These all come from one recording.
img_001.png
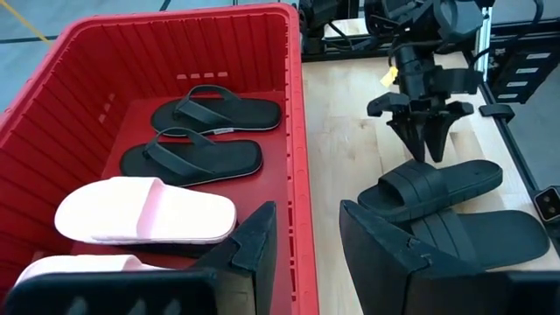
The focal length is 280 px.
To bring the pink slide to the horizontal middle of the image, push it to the right.
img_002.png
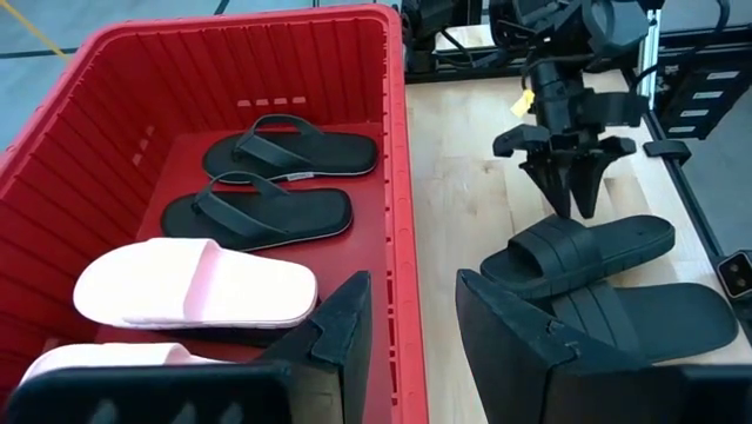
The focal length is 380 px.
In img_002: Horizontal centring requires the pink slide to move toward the right.
